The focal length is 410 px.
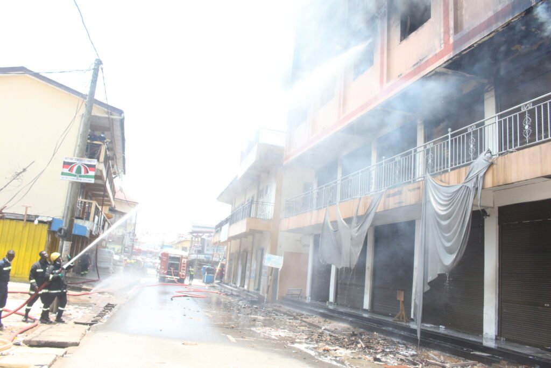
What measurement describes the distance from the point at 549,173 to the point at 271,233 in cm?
1449

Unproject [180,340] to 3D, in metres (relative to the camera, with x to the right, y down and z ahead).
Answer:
(-1.79, 2.95, 7.77)

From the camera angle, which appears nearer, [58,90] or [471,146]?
[471,146]

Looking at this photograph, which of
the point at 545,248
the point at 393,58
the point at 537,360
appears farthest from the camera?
the point at 393,58

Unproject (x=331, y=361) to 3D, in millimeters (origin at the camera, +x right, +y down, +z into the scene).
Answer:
(940, 2960, 6895)

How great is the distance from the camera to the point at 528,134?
7.14 metres

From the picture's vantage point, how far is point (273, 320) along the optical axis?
12531 mm

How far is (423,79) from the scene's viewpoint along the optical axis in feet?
31.5

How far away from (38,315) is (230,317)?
5.15 meters

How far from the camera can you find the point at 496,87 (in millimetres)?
8953

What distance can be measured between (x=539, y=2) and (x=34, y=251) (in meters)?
17.7

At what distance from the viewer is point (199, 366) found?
18.9 feet

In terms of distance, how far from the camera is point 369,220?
10.7m

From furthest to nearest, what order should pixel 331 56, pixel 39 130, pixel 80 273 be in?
pixel 80 273 > pixel 39 130 > pixel 331 56

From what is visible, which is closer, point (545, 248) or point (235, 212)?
point (545, 248)

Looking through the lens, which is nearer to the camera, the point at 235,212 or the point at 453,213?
the point at 453,213

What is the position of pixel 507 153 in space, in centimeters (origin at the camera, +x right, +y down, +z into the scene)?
(396, -52, 703)

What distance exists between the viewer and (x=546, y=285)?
24.4 ft

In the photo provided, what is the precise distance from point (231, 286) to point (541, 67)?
2422cm

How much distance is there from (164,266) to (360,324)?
80.6ft

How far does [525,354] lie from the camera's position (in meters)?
6.54

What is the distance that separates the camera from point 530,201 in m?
7.94

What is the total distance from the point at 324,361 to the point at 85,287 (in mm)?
13865
